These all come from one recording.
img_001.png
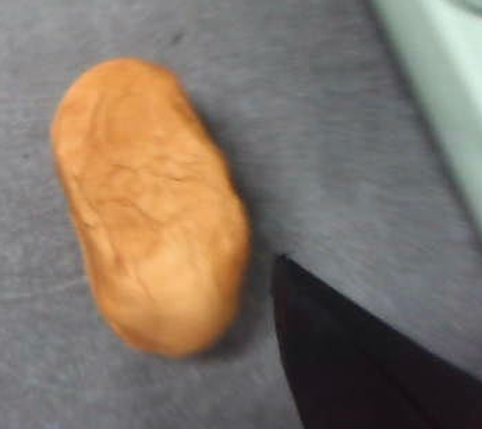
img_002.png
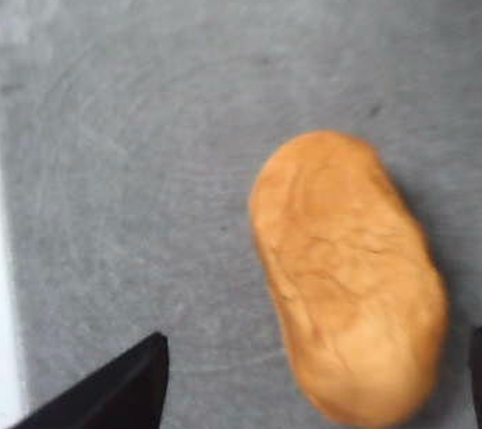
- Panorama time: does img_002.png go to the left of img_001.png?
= yes
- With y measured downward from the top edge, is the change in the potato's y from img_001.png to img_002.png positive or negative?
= positive
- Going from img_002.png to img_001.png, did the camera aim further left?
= no
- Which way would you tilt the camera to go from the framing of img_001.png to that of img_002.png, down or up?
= up
